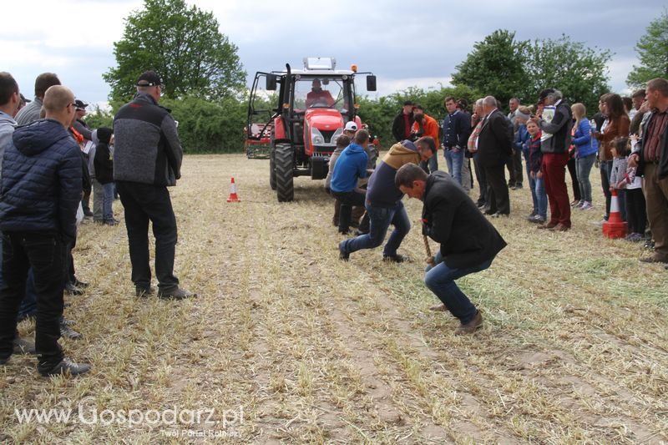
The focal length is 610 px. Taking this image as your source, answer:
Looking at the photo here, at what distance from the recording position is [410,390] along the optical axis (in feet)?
12.9

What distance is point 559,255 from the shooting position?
750cm

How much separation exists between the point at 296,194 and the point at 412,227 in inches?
181

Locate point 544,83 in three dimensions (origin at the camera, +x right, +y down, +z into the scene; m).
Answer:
(14.59, -9.69, 42.19)

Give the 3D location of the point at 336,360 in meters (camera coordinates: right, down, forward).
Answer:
(0.02, 1.00, 4.42)

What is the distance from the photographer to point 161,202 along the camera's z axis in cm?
574

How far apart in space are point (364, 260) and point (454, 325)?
2.54 metres

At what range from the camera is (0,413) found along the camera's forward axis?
3.61 meters

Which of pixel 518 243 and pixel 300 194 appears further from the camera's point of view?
pixel 300 194

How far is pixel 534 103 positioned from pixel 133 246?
38.5 m

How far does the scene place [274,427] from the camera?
11.4 ft

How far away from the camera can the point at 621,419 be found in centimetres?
350

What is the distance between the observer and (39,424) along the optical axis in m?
3.51

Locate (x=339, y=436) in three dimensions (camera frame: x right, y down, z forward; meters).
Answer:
(0.03, 1.20, 3.40)

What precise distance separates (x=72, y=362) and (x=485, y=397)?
280cm

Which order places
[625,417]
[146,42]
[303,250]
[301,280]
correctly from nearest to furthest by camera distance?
[625,417], [301,280], [303,250], [146,42]

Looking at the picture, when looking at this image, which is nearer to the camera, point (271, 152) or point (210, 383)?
point (210, 383)

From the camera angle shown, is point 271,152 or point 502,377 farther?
point 271,152

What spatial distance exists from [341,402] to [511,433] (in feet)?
3.32

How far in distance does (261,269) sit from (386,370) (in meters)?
3.17

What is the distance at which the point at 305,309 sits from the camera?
5594mm

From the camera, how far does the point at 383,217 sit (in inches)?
276

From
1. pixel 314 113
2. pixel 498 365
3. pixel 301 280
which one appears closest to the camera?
pixel 498 365
